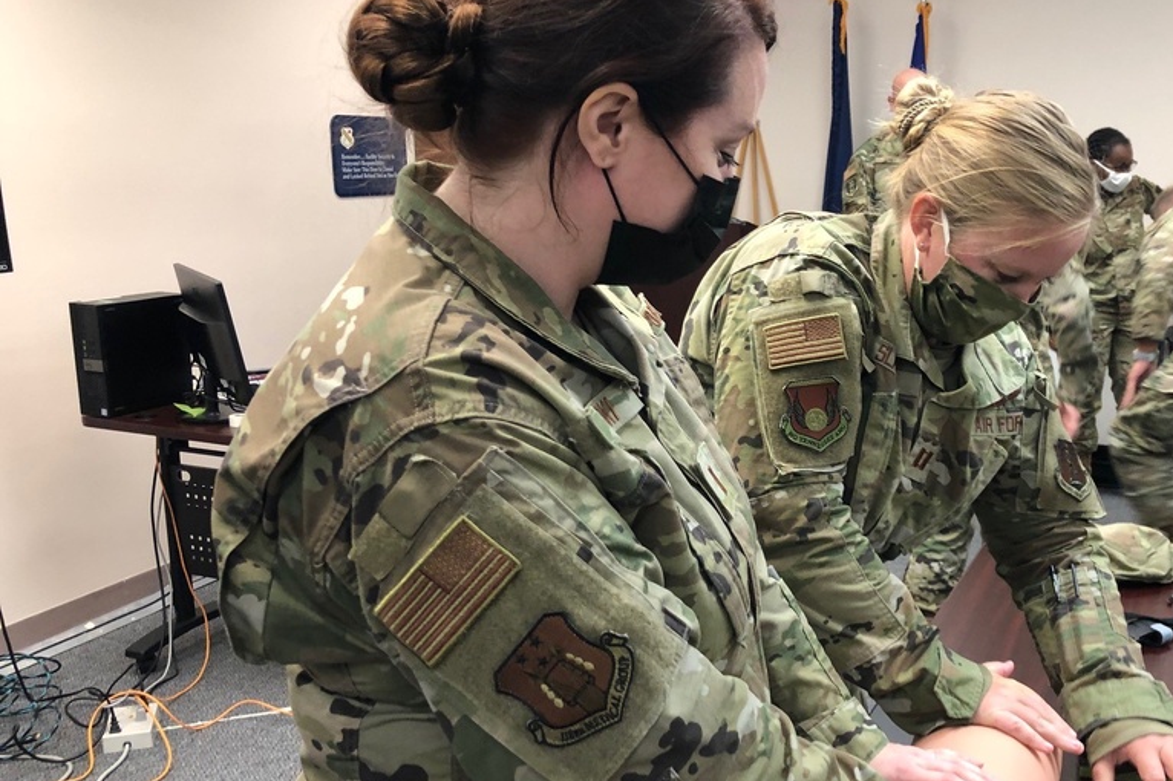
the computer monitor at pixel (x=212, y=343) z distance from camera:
3739 millimeters.
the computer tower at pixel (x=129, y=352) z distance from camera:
3781 millimeters.
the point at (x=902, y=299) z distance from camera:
2149 millimeters.
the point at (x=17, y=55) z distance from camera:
3737 millimeters.
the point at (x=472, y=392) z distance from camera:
1536 millimeters.
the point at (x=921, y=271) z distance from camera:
2124 millimeters.
